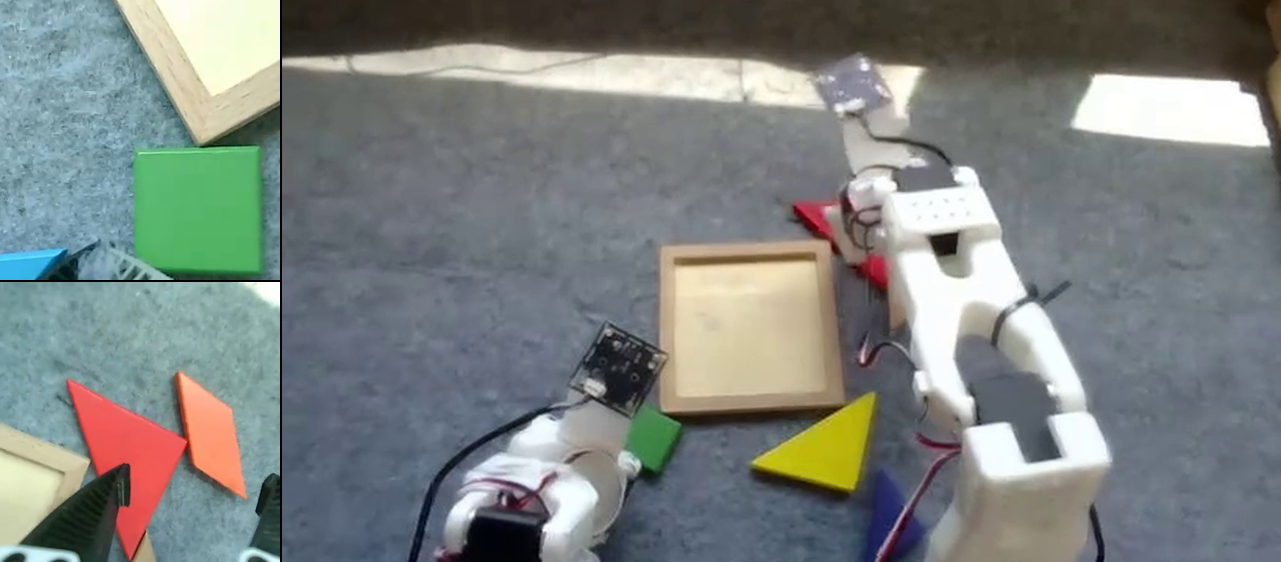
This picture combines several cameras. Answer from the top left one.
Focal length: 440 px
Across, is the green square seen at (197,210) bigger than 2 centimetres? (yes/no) Yes.
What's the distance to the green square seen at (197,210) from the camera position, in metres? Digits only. 0.120
